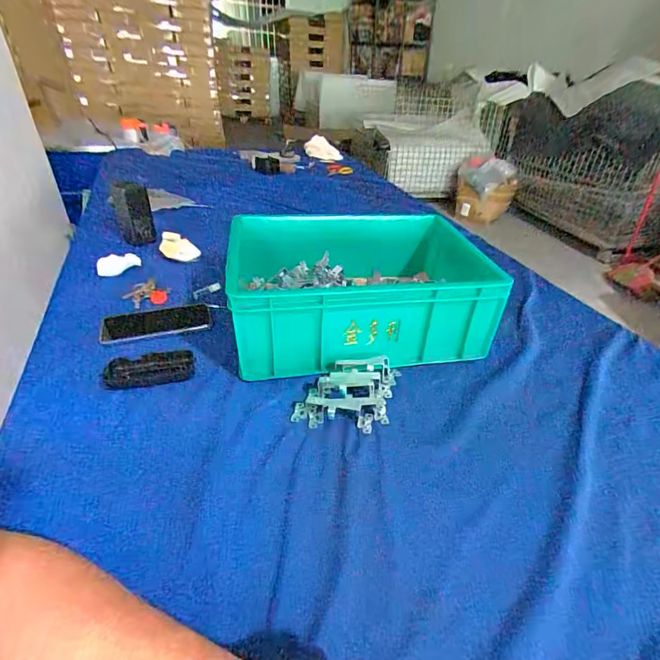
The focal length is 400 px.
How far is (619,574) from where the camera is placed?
1.189ft

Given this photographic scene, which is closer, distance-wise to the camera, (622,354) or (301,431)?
(301,431)

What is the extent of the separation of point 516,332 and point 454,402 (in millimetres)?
236

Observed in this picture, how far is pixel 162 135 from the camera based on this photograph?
1.75 m

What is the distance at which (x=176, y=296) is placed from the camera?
0.76 m

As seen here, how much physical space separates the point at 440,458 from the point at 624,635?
8.91 inches

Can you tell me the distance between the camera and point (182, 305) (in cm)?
74.6

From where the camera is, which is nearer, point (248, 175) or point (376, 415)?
point (376, 415)

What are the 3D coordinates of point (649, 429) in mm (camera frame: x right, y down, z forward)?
(449, 141, 518)

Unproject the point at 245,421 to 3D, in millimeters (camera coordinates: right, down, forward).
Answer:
(-110, 123, 539)

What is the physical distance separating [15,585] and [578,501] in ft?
1.73

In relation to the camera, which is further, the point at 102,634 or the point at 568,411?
the point at 568,411

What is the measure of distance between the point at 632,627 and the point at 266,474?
0.39 metres

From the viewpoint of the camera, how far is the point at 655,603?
340 mm

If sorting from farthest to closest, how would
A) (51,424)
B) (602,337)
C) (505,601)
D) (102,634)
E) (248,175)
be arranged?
(248,175) → (602,337) → (51,424) → (505,601) → (102,634)

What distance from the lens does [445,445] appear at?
0.50m

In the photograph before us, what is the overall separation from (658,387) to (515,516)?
36.7 cm

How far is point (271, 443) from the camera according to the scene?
20.34 inches

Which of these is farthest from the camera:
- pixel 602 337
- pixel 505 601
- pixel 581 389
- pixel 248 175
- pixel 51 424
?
pixel 248 175

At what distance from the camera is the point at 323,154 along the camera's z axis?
178.5 cm

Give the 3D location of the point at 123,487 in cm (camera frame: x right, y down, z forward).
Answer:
(-23.4, 18.2, 47.3)

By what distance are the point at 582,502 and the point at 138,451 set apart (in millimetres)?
534

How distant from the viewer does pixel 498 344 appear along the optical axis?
26.04 inches
